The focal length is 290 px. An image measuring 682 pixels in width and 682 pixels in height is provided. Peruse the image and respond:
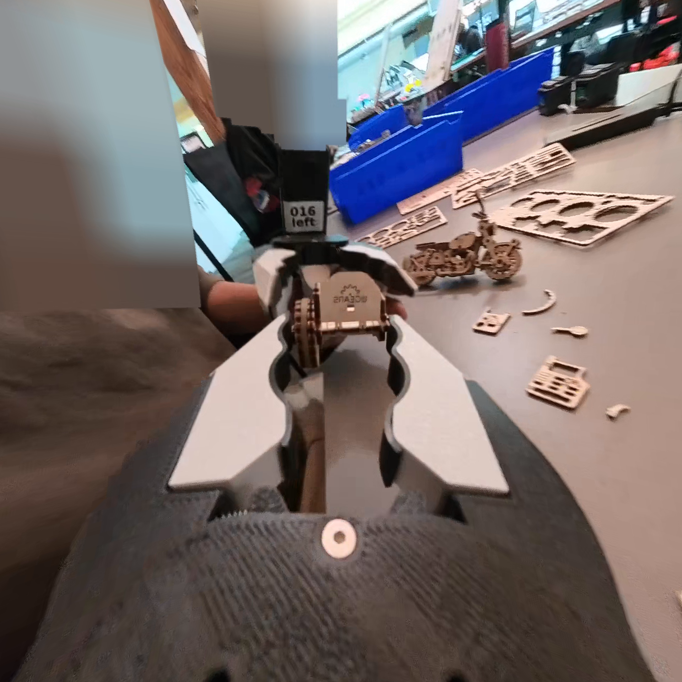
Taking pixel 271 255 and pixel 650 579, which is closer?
pixel 650 579

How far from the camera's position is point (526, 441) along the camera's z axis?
0.072 metres

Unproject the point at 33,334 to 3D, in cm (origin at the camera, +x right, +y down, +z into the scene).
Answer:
(-19.5, -0.4, 18.2)

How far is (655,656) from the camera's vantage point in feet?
0.346

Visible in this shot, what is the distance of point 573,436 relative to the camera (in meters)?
0.169

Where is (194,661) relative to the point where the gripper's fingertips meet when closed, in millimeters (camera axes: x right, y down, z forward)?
(-19, 57, -115)

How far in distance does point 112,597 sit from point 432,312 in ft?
1.004

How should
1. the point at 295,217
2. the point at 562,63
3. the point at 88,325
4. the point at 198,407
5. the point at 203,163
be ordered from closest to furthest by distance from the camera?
the point at 198,407 → the point at 88,325 → the point at 295,217 → the point at 562,63 → the point at 203,163

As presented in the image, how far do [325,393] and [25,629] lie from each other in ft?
0.713

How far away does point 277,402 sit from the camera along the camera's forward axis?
0.082m

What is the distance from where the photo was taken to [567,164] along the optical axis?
407mm

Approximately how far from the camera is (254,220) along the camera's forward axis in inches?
52.87

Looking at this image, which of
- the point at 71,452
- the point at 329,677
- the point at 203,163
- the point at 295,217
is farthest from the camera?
the point at 203,163

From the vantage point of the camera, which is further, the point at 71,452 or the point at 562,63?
the point at 562,63

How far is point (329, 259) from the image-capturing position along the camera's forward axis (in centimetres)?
25.8

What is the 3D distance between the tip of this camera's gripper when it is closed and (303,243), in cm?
12.3

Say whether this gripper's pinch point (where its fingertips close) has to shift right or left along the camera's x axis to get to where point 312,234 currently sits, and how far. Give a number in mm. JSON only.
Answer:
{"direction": "left", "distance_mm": 29}

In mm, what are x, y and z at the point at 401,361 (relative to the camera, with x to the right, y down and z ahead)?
(21, 7, 100)

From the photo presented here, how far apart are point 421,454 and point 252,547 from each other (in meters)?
0.040

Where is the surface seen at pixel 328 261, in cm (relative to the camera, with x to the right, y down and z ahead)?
(-1.1, -7.2, 25.9)

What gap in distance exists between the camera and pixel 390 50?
4890 mm

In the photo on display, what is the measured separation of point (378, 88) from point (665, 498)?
267.1 cm

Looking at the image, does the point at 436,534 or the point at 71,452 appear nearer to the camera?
the point at 436,534

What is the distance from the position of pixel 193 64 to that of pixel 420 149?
162.5 centimetres

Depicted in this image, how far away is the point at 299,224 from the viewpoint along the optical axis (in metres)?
0.284

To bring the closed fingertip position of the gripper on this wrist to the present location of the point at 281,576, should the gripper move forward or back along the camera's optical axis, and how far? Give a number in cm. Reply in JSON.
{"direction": "back", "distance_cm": 10.7}

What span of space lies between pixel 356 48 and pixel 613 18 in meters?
4.433
